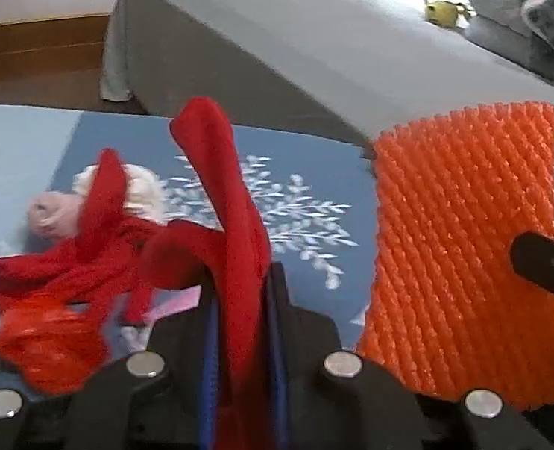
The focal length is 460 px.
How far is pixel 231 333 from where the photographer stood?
10.1 cm

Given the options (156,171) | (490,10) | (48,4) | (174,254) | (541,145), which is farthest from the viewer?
(48,4)

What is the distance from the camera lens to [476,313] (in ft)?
0.607

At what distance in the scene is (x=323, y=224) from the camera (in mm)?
416

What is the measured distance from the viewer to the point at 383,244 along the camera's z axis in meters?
0.226

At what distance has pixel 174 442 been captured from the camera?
0.220 feet

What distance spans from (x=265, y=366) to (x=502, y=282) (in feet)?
0.422

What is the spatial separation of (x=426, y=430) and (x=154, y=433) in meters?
0.046

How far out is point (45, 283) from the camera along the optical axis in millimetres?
274

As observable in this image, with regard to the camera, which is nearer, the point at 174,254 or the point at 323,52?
the point at 174,254

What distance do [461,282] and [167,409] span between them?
0.157 meters

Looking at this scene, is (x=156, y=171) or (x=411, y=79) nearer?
(x=156, y=171)

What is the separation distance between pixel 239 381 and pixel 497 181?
15.6cm

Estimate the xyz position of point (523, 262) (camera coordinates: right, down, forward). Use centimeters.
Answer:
(10.1, 1.8, 16.8)

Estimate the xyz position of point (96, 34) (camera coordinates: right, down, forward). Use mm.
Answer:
(-892, -929, 2006)

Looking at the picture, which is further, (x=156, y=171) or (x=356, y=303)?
(x=156, y=171)

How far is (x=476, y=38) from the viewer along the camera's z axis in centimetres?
156.1

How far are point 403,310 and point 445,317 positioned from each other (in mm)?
21

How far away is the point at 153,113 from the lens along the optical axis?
4.948 feet

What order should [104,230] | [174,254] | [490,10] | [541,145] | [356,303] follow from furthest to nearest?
[490,10] > [356,303] > [104,230] > [541,145] > [174,254]

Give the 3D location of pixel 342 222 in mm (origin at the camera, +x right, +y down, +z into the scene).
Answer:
(61, -2, 424)

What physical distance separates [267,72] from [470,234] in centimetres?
81.0

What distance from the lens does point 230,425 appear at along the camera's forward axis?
0.101 metres
